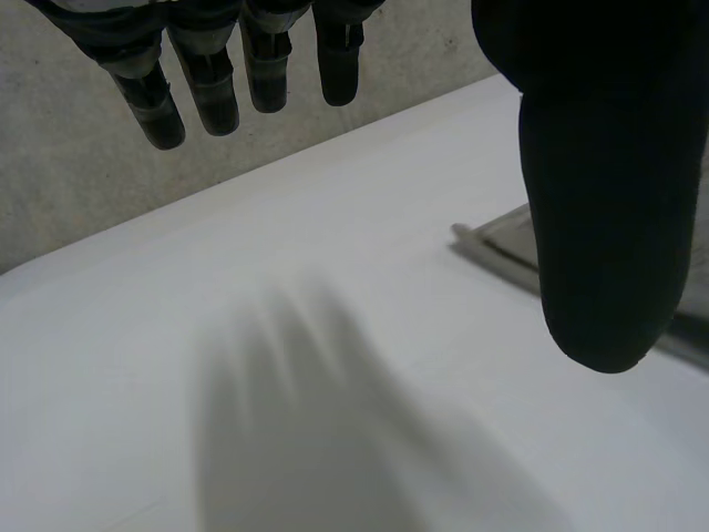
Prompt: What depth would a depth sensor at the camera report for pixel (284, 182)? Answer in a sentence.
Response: I'd estimate 0.560 m.

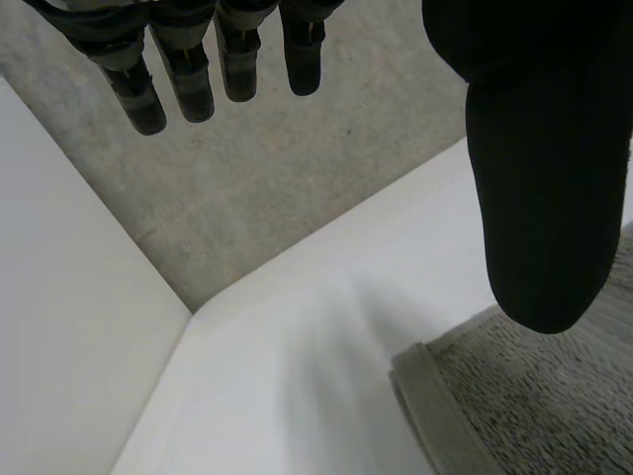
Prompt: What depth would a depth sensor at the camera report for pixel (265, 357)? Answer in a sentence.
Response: I'd estimate 0.326 m.

